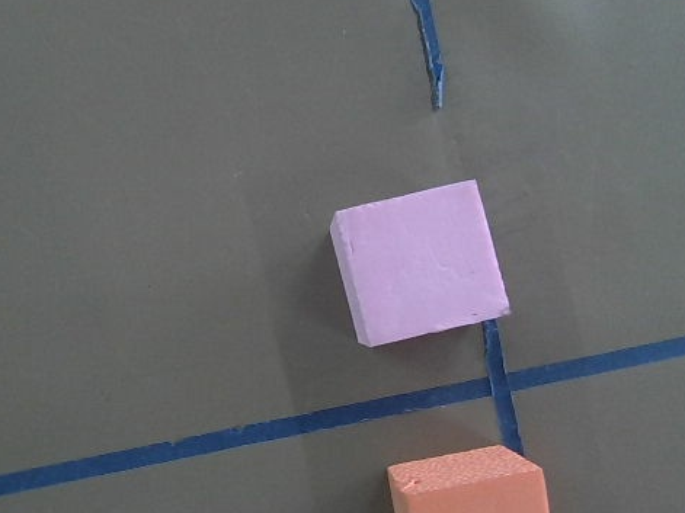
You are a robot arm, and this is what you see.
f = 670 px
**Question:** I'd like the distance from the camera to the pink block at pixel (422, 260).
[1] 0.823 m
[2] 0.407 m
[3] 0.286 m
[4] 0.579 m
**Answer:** 3

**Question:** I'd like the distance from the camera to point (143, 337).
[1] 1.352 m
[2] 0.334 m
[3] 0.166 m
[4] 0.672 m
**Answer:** 2

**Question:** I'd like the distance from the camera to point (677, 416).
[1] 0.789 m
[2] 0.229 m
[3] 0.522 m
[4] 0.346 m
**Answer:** 4

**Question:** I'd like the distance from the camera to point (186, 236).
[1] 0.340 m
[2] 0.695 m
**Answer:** 1

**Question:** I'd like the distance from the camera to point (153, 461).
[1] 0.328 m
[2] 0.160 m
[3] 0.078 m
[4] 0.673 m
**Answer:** 1

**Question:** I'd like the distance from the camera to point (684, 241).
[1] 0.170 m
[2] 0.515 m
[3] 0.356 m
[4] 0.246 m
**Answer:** 3

